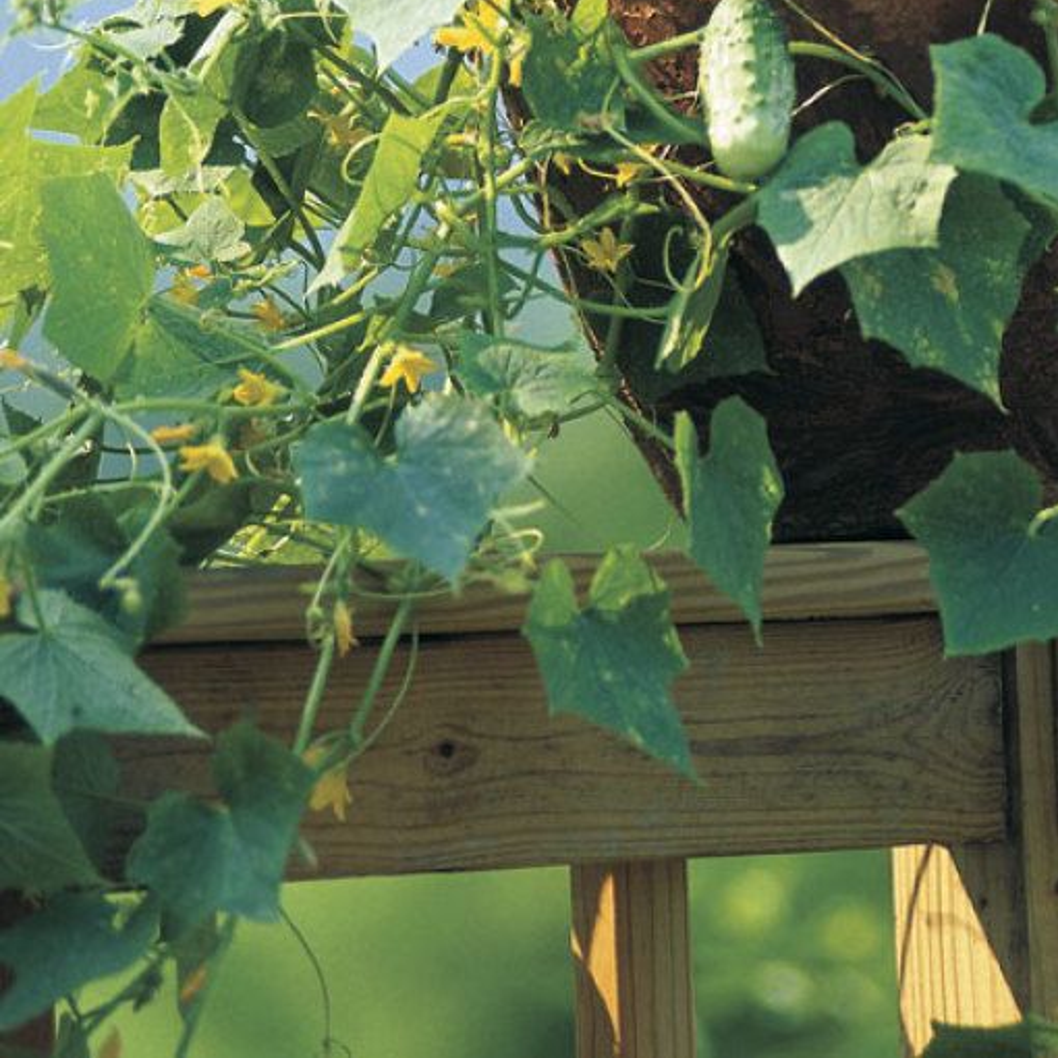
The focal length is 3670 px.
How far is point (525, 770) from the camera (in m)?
1.577
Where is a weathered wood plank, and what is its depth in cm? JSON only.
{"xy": [691, 590], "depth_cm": 158.0}
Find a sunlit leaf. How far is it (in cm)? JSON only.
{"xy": [613, 652], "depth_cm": 141.5}
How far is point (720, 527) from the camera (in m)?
1.428
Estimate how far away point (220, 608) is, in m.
1.515
